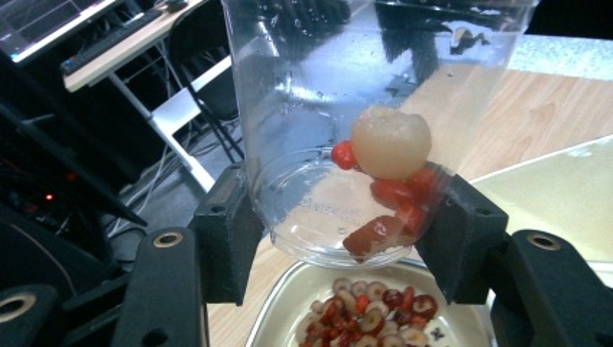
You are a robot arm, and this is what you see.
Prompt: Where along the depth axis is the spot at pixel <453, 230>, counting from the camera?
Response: 80 mm

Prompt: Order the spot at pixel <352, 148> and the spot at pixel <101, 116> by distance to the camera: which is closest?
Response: the spot at pixel <352, 148>

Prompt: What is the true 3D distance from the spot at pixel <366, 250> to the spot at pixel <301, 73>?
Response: 47 mm

